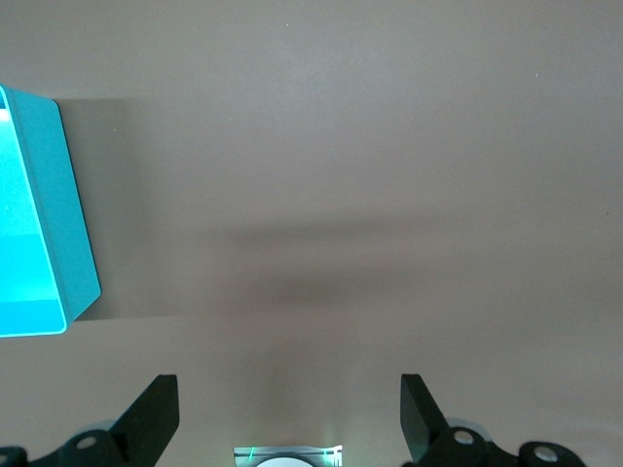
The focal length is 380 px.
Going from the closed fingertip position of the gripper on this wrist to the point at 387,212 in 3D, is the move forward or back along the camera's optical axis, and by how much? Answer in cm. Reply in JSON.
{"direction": "forward", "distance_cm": 39.7}

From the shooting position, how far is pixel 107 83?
20.32 inches

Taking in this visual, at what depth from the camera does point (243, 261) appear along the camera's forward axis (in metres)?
0.585

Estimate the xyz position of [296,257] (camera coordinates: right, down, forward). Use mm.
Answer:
(-28, 30, 582)

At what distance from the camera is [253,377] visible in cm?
64.3

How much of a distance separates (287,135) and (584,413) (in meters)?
0.693

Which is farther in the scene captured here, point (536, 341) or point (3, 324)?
point (536, 341)

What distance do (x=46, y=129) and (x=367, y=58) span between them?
1.429 feet

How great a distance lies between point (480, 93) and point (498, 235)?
0.209 meters

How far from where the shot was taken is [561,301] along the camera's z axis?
1.958 feet

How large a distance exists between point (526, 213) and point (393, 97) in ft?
0.861

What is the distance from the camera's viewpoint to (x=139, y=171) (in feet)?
1.801

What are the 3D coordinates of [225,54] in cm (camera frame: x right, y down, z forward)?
(-12.0, -24.6, 50.5)

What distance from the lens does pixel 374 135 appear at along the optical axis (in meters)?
0.531

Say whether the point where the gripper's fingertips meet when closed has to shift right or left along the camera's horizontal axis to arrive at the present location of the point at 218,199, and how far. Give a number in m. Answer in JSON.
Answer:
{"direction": "left", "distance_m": 0.132}

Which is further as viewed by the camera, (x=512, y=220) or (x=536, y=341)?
(x=536, y=341)

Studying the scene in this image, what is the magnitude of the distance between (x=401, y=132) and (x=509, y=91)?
155 millimetres

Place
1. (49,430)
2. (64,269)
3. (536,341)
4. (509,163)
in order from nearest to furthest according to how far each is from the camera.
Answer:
1. (64,269)
2. (509,163)
3. (536,341)
4. (49,430)

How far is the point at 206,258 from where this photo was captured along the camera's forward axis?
584 mm

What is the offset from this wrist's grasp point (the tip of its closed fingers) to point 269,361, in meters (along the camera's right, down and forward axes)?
(-0.066, 0.146, 0.469)

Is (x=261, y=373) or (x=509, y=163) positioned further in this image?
(x=261, y=373)

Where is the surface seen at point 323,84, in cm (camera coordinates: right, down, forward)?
(1.2, -21.0, 51.3)

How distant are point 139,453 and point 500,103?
1.861 feet

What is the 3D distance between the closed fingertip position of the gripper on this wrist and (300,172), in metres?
0.413

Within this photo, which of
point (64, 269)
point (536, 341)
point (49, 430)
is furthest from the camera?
point (49, 430)

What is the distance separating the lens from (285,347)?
62.6 centimetres

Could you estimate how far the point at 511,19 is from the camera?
1.605 feet
